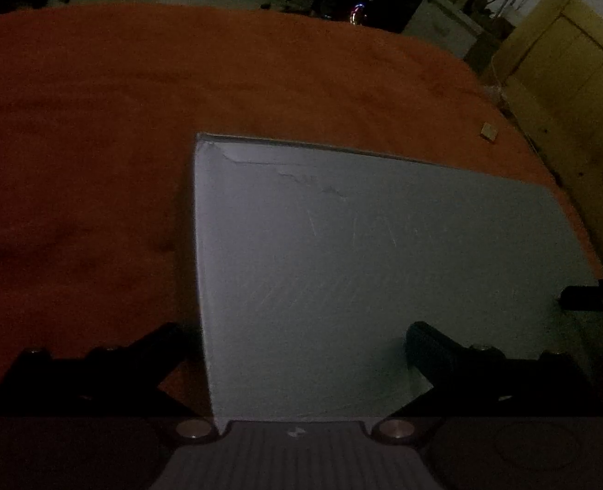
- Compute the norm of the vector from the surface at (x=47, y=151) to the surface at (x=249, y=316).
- The surface at (x=47, y=151) and the surface at (x=249, y=316) sit about 32.7 cm from each other.
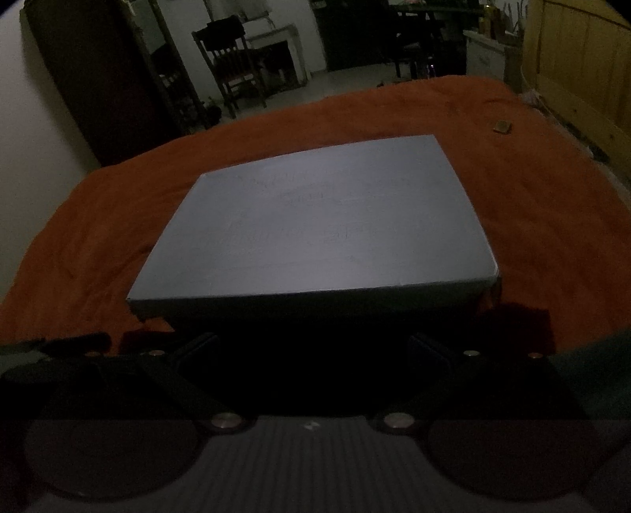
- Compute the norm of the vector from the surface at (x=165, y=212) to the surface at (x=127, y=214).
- The surface at (x=165, y=212) and the surface at (x=127, y=214) sit about 17.6 cm from each other.
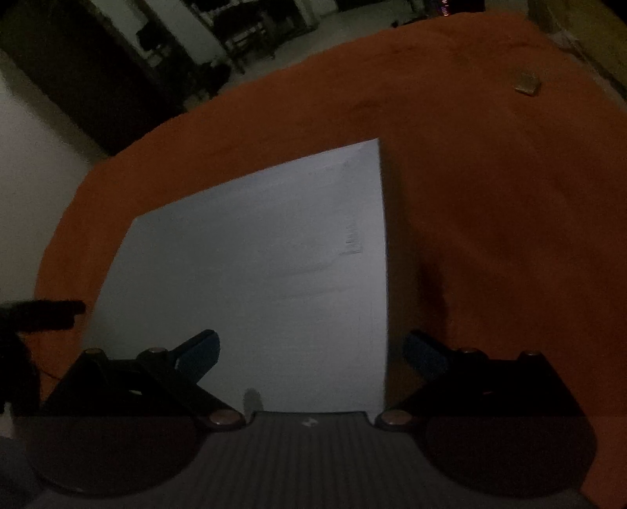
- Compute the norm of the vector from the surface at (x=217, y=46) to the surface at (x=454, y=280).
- The surface at (x=217, y=46) and the surface at (x=454, y=280) sit about 332.3 cm from each other.
